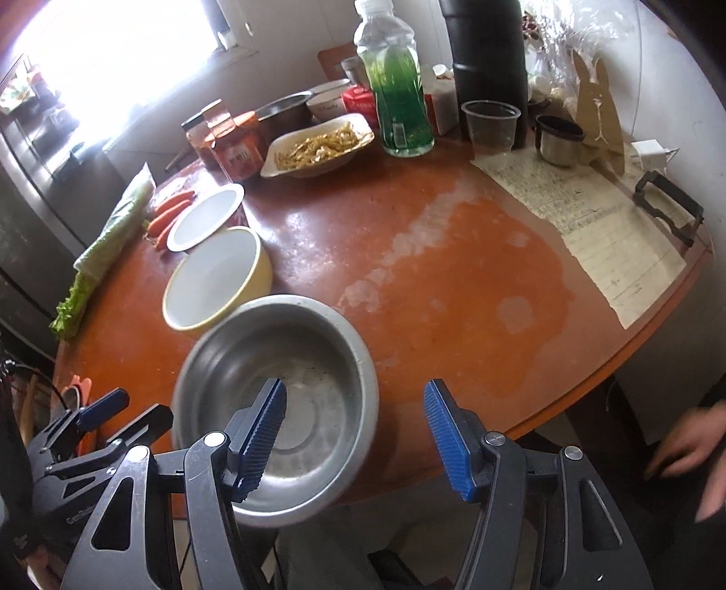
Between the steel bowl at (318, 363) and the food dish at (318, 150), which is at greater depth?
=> the food dish
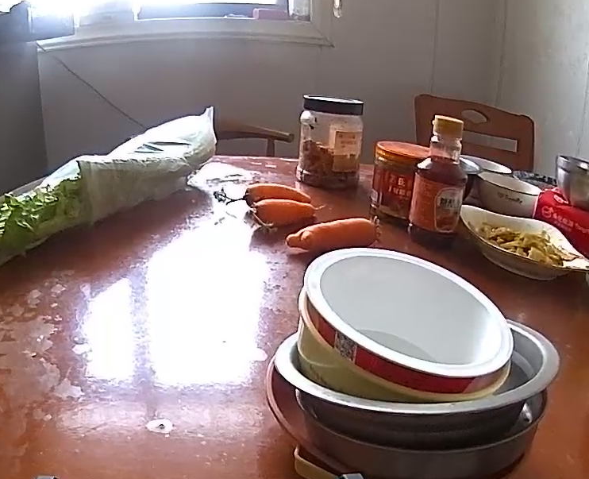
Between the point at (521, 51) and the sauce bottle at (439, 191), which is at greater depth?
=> the point at (521, 51)
